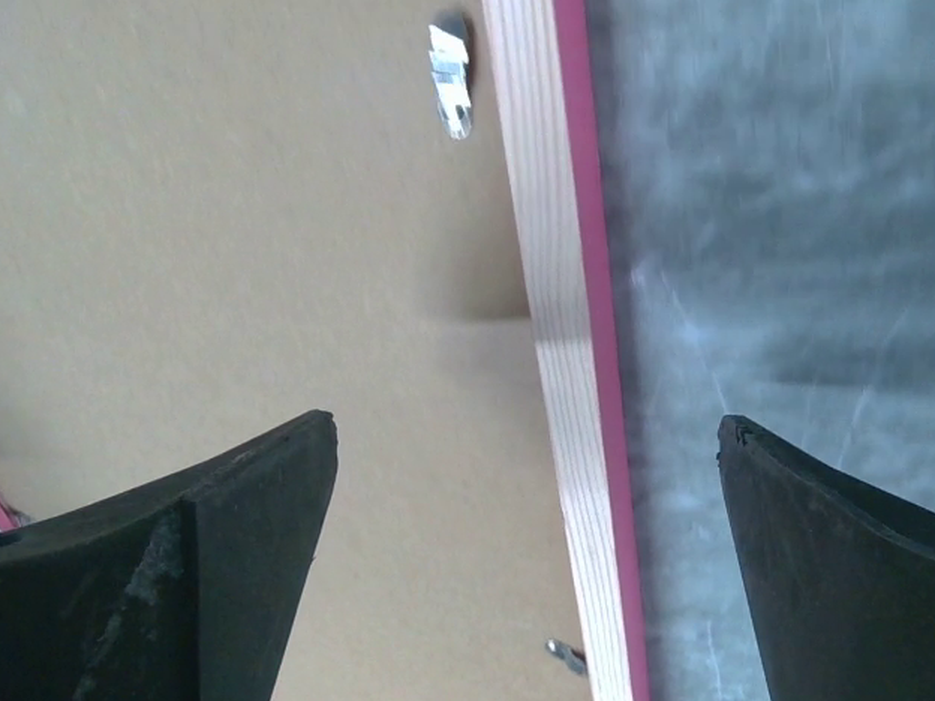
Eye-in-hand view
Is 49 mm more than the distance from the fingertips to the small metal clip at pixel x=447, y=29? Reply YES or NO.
NO
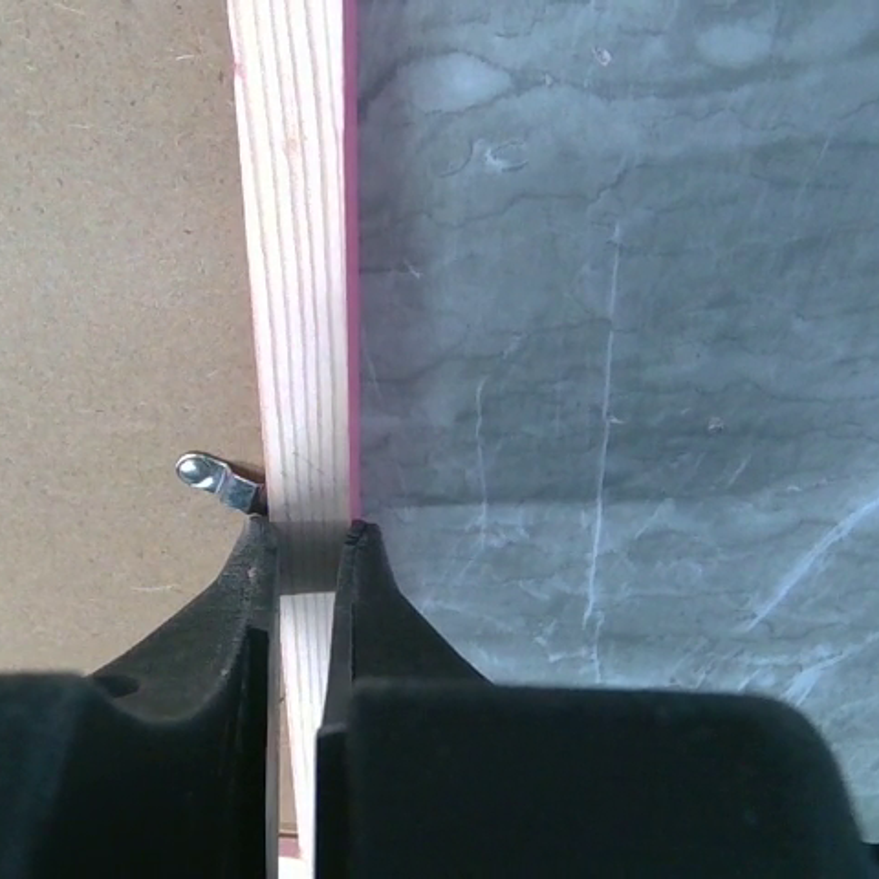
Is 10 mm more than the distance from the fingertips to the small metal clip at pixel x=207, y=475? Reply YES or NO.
NO
